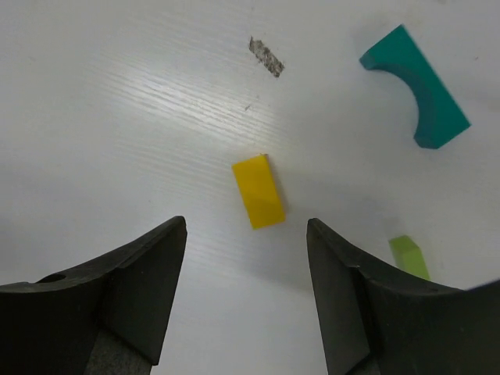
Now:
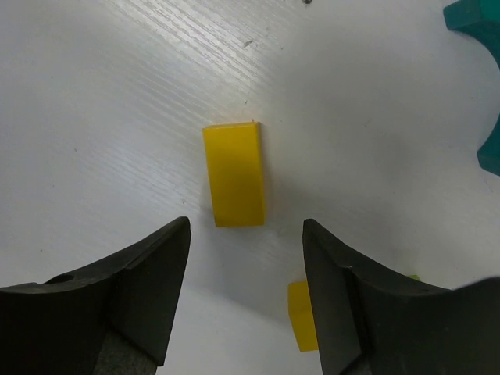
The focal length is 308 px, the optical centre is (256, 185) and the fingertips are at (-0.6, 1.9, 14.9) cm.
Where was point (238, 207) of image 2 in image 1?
[265, 211]
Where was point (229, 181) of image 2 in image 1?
[255, 196]
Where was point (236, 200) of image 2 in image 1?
[262, 207]
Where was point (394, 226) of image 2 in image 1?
[379, 203]
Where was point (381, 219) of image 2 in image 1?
[368, 199]
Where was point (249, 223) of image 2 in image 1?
[274, 221]
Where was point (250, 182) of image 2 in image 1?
[269, 193]
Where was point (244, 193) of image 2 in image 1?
[267, 201]
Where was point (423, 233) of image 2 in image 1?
[399, 203]
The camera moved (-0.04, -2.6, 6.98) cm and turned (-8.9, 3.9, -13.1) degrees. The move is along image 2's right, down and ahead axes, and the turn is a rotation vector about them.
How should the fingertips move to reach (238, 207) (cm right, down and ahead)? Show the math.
In image 1: (265, 211)
Lens distortion: small
With the camera's turn undone = (265, 211) rotated by (8.9, -3.9, 13.1) degrees = (244, 162)
Parallax in y = 162 - 207 = -45 px
Pixels from centre = 162 - 185 = -23 px
Depth = (focal length × move down - pixels from centre × move ahead) / parallax = (308 × (-2.6) - (-23) × 6.98) / (-45) = (-800.8 - (-160.54)) / (-45) = -640.26 / (-45) = 14.2 cm
Right of the camera = (x - centre x) × depth / focal length = (238 - 256) × 14.2 / 308 = -0.8 cm
Down from the camera = (y - centre y) × depth / focal length = (207 - 185) × 14.2 / 308 = 1.0 cm
Offset = (right, down, depth) - fingertips = (-0.8, 1.0, 14.2) - (-0.6, 1.9, 14.9) = (-0.2, -0.9, -0.7) cm
Would the fingertips close on that exact spot? maybe
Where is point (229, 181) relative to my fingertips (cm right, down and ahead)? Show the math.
In image 1: (255, 196)
Lens distortion: small
With the camera's turn undone = (255, 196) rotated by (8.9, -3.9, 13.1) degrees = (237, 145)
Parallax in y = 145 - 181 = -36 px
Pixels from centre = 145 - 185 = -40 px
Depth = (focal length × move down - pixels from centre × move ahead) / parallax = (308 × (-2.6) - (-40) × 6.98) / (-36) = (-800.8 - (-279.2)) / (-36) = -521.6 / (-36) = 14.5 cm
Right of the camera = (x - centre x) × depth / focal length = (229 - 256) × 14.5 / 308 = -1.3 cm
Down from the camera = (y - centre y) × depth / focal length = (181 - 185) × 14.5 / 308 = -0.2 cm
Offset = (right, down, depth) - fingertips = (-1.3, -0.2, 14.5) - (-0.6, 1.9, 14.9) = (-0.7, -2.1, -0.4) cm
Would the fingertips close on that exact spot? maybe
